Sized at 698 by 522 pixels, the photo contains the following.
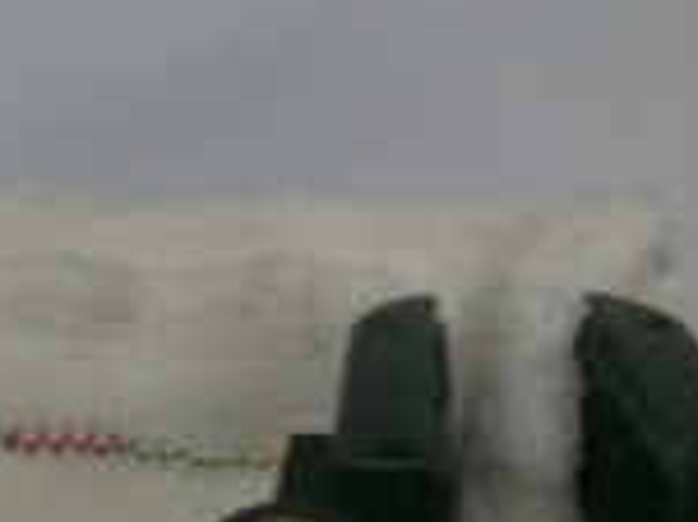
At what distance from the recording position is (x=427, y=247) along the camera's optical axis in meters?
0.112

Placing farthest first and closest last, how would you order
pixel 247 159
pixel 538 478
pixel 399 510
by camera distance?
1. pixel 247 159
2. pixel 538 478
3. pixel 399 510

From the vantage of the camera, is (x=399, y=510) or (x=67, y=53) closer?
(x=399, y=510)

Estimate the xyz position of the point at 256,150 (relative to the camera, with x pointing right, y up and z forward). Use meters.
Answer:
(-0.014, 0.017, 0.159)

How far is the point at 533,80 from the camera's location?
170 millimetres

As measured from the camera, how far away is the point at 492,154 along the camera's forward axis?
161mm

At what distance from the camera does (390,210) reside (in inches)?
4.76

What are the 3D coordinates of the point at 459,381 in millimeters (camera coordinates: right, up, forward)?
(11, -12, 100)

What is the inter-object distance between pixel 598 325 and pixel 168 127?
3.51 inches

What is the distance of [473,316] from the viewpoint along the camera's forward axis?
0.103 metres

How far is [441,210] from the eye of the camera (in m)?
0.119

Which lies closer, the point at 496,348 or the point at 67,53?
the point at 496,348

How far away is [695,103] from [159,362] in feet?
0.346

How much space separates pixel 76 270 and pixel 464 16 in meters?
0.091

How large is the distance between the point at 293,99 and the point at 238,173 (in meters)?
0.017

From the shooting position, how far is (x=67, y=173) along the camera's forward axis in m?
0.156

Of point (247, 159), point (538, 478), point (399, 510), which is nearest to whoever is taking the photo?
point (399, 510)

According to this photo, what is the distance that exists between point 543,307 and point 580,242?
0.40 inches

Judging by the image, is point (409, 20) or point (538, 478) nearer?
point (538, 478)

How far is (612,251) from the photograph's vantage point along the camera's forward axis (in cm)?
10.3

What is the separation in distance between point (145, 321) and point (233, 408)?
0.014 m

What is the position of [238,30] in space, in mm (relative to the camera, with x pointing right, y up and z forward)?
(-18, 39, 173)

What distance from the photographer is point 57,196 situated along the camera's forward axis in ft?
0.426
